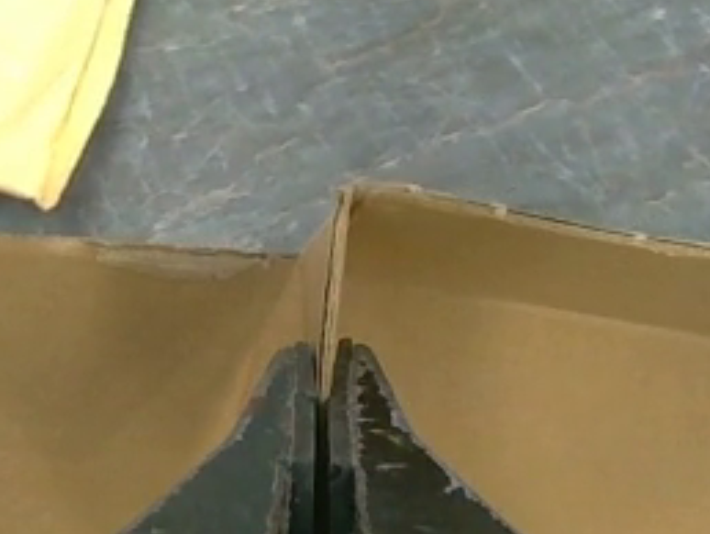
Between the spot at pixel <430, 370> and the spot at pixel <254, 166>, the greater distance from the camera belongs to the spot at pixel <254, 166>.
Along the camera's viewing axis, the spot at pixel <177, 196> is 0.388 meters out.
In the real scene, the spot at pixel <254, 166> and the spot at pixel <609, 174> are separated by 0.144 meters, point to point.
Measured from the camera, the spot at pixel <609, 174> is 0.436 meters away.
